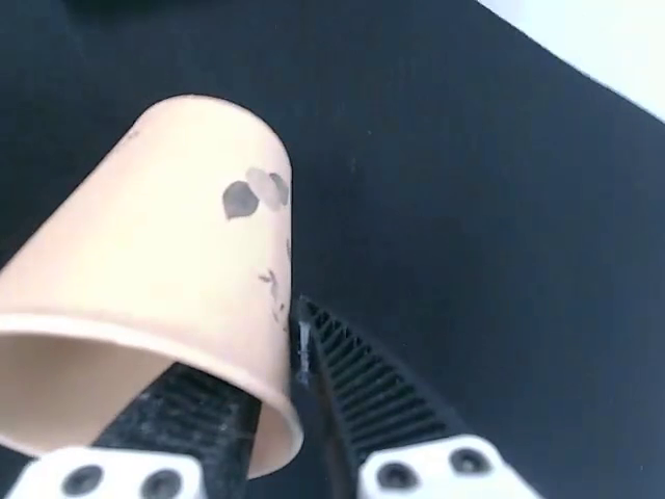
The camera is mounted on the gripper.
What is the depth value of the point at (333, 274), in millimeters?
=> Estimated at 282mm.
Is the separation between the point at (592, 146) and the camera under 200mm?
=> Nope.
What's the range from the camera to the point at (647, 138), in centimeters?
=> It's about 37.5cm away.
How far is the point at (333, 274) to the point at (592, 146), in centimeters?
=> Straight line: 22.9cm.
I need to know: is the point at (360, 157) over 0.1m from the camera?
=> Yep.
